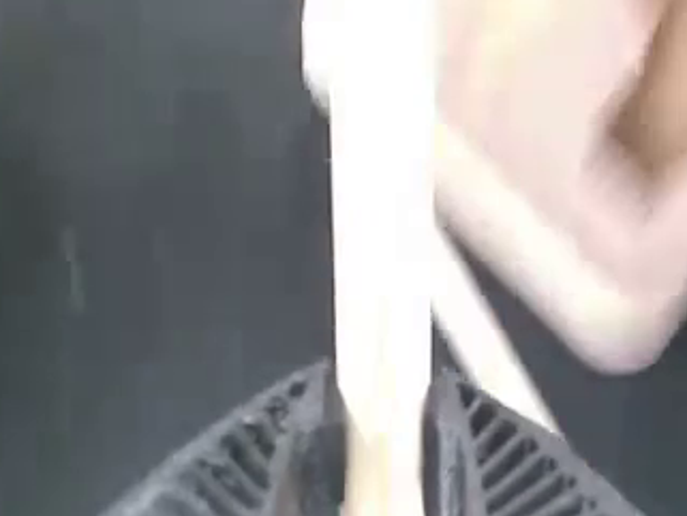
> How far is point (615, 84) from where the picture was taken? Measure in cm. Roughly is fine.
21 cm
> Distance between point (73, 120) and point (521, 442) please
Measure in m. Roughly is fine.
0.20 m
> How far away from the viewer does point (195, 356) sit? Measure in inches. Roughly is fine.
10 in
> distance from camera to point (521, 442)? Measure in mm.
112 mm
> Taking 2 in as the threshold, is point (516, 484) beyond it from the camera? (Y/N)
Y
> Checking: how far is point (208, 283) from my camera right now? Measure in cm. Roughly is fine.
26 cm
